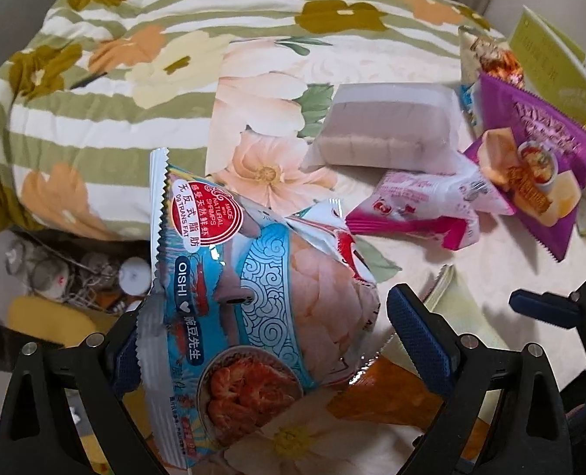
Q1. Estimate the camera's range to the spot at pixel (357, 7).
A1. ~54.8 cm.

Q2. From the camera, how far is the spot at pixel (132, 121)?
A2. ~42.8 cm.

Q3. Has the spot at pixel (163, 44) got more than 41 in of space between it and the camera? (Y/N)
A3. N.

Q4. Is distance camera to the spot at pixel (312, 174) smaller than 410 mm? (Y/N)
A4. Y.

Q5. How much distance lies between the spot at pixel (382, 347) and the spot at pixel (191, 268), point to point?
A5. ~12.4 cm.

